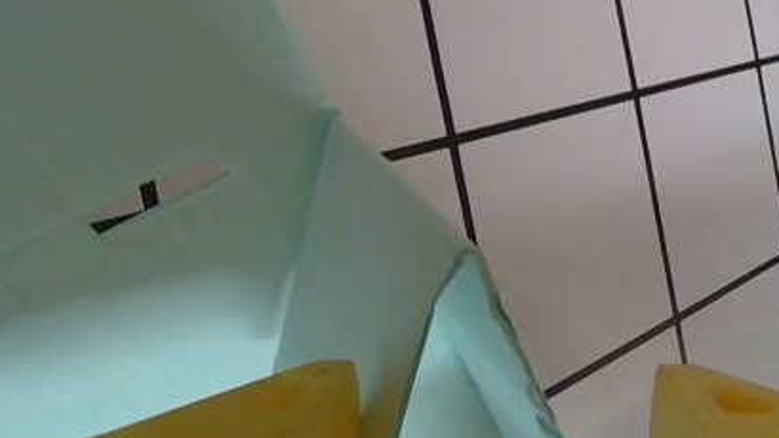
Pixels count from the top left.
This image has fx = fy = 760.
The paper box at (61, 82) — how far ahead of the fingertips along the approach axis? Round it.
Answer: About 0.09m.
